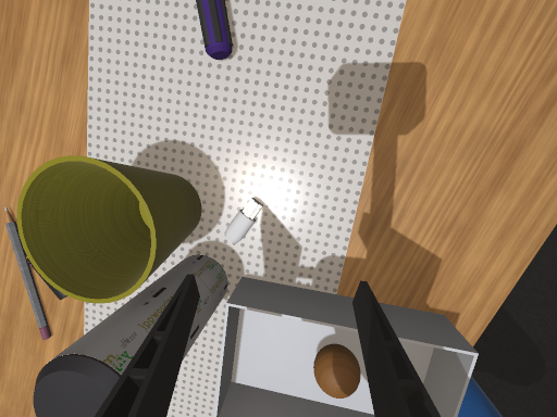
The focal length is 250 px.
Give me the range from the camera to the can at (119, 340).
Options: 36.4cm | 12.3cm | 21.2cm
12.3cm
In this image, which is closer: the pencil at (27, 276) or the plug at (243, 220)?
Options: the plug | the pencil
the plug
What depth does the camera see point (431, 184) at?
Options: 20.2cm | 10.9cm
20.2cm
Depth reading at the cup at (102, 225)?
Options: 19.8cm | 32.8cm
19.8cm
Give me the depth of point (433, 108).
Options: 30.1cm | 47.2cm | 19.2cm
19.2cm
